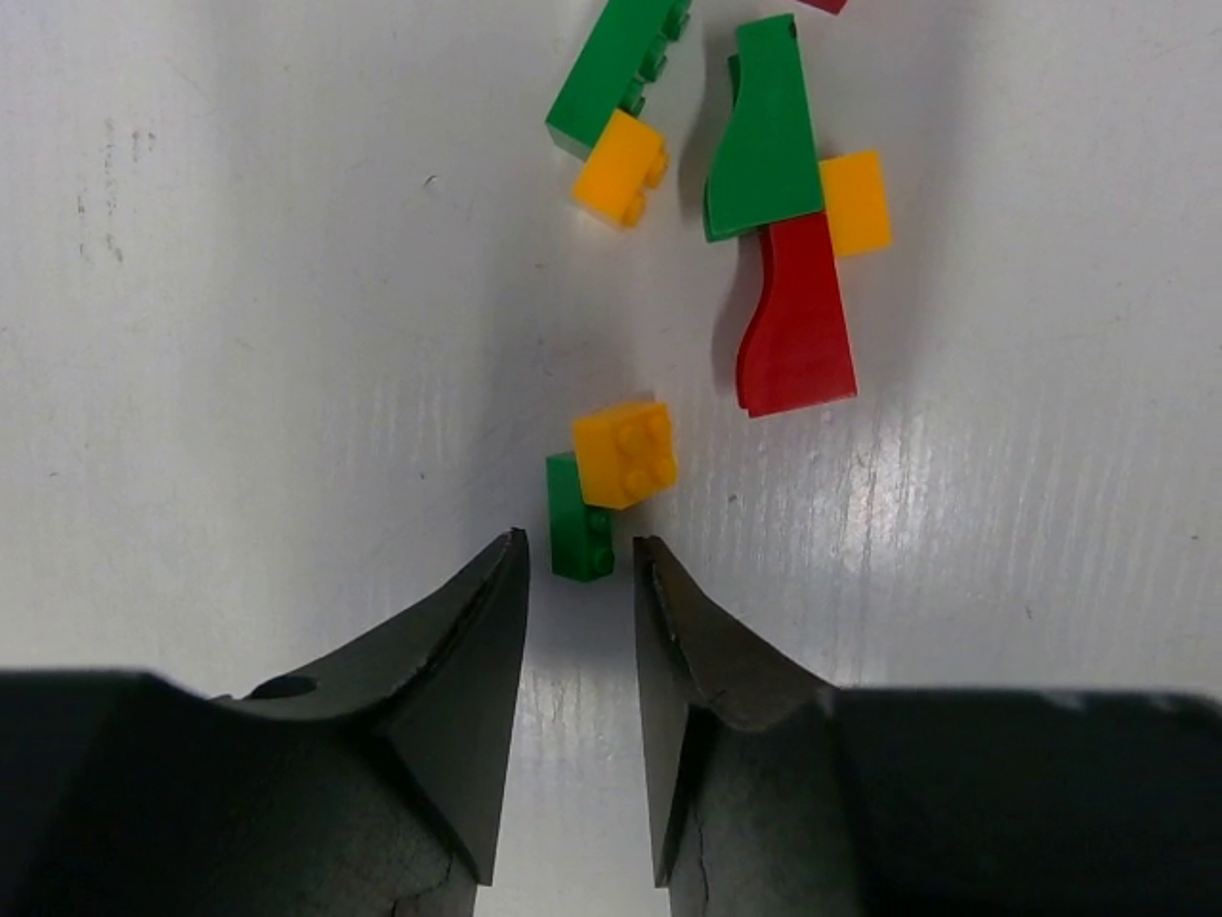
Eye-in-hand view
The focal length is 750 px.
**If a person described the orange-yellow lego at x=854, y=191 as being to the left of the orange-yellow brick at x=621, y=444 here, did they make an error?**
Yes

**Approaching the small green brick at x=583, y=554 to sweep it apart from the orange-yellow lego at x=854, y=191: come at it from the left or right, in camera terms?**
Right

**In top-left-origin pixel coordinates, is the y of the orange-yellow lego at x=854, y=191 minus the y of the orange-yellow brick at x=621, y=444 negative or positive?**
Negative

